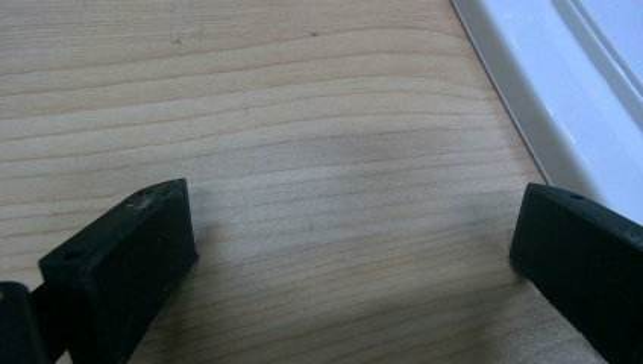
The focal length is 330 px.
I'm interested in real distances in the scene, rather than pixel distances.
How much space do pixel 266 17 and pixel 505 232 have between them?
122mm

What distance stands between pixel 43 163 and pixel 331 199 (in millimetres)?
97

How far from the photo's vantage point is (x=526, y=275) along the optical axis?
8.9 centimetres

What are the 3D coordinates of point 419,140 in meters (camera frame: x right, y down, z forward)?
(0.034, -0.014, 0.113)

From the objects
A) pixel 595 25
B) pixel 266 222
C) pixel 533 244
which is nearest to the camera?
pixel 533 244

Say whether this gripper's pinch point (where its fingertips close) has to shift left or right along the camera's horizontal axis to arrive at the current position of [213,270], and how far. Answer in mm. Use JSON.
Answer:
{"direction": "left", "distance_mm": 41}

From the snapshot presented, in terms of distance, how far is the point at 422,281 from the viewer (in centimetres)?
9.4

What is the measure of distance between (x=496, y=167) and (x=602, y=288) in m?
0.052

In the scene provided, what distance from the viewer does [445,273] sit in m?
0.095

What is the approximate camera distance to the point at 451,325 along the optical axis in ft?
0.291

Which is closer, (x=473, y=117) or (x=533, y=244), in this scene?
(x=533, y=244)

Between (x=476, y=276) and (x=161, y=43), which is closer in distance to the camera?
(x=476, y=276)

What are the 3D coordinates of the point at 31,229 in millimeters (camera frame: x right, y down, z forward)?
(-89, 14, 100)

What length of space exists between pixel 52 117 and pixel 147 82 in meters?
0.035

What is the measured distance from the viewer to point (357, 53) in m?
0.129

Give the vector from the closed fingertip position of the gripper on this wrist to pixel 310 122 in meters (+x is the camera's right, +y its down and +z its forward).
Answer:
(-0.014, -0.029, 0.003)

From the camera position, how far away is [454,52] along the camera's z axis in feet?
0.426

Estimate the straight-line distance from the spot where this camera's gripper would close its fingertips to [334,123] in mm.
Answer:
29

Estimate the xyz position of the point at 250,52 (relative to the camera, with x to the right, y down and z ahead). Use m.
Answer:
(-0.028, -0.051, 0.130)

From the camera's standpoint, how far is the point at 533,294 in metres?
0.092

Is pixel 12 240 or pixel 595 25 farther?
pixel 595 25

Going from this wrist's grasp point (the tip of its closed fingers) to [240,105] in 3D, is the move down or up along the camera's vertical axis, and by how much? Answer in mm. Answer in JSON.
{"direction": "up", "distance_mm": 35}

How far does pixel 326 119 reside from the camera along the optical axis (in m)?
0.116

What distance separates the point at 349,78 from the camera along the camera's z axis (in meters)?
0.124

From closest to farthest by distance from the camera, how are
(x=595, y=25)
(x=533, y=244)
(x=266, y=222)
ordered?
1. (x=533, y=244)
2. (x=266, y=222)
3. (x=595, y=25)

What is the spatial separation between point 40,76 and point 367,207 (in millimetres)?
132

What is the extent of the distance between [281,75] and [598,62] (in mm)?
116
